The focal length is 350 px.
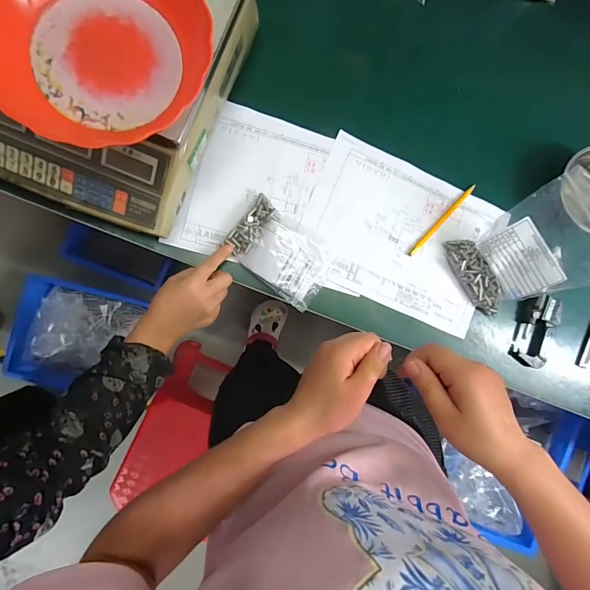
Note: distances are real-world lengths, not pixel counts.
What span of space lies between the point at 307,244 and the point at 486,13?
0.459 meters

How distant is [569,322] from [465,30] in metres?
0.492

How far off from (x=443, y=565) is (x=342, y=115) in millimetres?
561

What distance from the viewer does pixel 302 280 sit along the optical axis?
1.561 ft

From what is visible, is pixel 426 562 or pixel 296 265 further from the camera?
pixel 296 265

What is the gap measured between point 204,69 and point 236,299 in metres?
0.875

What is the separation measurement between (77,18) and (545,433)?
3.929 ft

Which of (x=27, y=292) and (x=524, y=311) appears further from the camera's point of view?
(x=27, y=292)

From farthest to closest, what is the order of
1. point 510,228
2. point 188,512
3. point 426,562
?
point 510,228, point 188,512, point 426,562

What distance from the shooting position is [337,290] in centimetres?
49.4

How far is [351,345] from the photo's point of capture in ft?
1.023

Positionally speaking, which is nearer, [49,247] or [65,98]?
[65,98]

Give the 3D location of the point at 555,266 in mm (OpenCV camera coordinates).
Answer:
(336, -37, 456)

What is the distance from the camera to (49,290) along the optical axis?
3.484 feet

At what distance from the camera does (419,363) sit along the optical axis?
304 mm

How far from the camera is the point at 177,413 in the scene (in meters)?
0.763

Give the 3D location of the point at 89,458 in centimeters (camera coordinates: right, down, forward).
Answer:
(-22.1, 17.6, 38.1)

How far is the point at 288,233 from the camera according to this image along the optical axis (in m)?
0.470

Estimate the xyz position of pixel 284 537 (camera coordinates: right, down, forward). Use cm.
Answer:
(-0.6, 13.6, 19.8)

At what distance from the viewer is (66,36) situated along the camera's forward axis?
35.4 cm

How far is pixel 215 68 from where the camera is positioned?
0.395 meters

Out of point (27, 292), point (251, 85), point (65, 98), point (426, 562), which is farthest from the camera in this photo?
point (27, 292)

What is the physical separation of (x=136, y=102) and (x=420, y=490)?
0.460m
